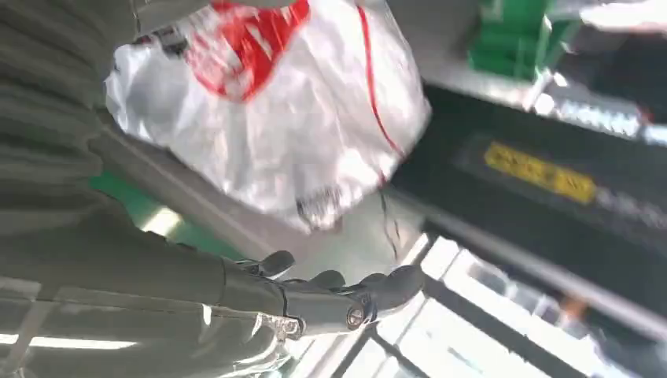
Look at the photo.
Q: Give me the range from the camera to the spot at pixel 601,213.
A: Around 20.1 cm.
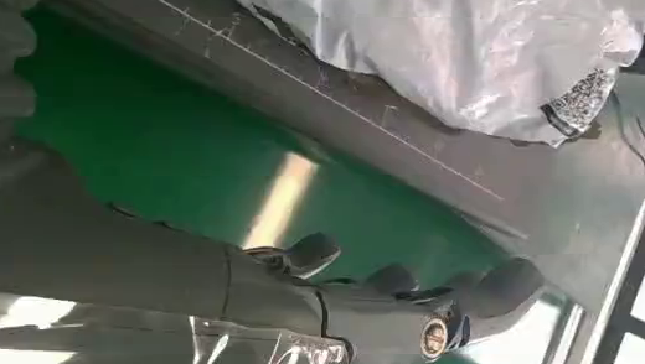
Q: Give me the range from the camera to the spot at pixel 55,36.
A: Around 17.6 cm.
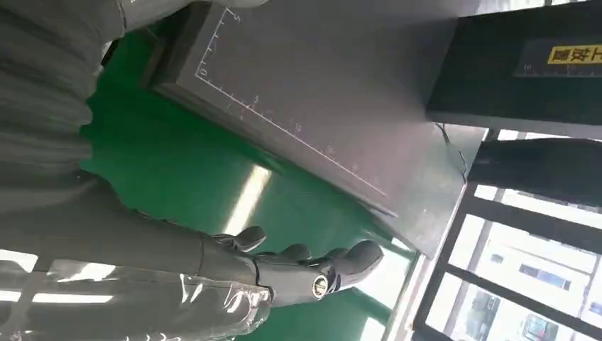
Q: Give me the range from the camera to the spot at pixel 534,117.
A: Around 25.6 cm.
